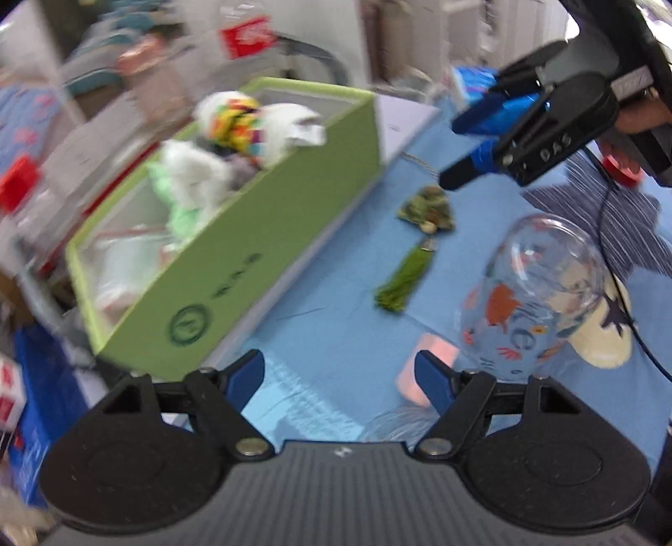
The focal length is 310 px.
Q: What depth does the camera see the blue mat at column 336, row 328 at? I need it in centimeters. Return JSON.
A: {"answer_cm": 23.8}
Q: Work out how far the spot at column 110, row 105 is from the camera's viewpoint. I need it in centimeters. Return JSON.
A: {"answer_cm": 26.2}
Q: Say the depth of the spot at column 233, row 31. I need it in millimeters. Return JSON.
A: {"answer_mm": 250}
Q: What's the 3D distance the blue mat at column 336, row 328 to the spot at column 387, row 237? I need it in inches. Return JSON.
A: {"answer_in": 3.7}
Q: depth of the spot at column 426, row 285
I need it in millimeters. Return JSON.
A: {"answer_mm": 245}
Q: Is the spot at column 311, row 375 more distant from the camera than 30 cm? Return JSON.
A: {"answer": false}
